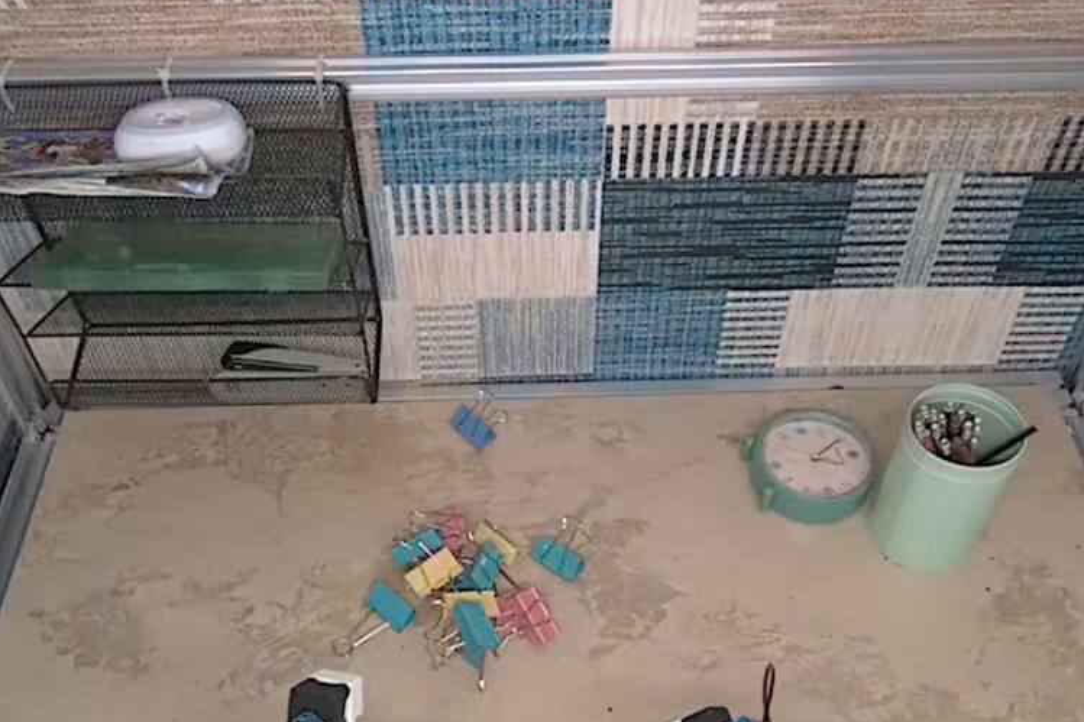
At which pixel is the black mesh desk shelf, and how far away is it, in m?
(197, 242), 1.091 m
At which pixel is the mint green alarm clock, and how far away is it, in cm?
(802, 466), 112.5 cm
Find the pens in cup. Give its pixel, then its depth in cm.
(957, 434), 95.1 cm
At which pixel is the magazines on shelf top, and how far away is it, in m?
(70, 159), 0.933 m
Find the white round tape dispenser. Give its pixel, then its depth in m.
(167, 133), 0.913 m
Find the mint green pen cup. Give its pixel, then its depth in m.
(937, 499), 0.990 m
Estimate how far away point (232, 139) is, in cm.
90.1
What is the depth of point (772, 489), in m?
1.10
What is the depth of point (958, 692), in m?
0.99
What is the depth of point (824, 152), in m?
1.06
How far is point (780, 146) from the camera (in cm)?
104.9
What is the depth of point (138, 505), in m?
1.14
